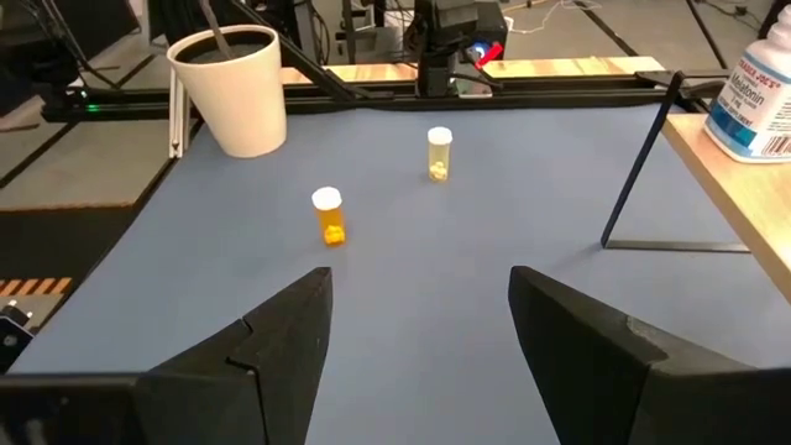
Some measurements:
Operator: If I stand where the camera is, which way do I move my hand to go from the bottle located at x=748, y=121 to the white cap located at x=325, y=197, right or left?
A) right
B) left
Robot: B
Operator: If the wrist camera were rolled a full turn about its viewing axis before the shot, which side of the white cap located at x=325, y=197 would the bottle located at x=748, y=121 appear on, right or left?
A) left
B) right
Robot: B
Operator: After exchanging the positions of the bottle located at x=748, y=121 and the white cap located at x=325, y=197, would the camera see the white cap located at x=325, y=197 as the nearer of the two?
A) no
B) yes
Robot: B
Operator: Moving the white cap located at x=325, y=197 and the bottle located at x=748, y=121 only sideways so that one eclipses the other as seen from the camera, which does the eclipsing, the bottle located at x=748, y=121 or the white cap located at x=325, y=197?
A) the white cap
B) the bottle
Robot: B
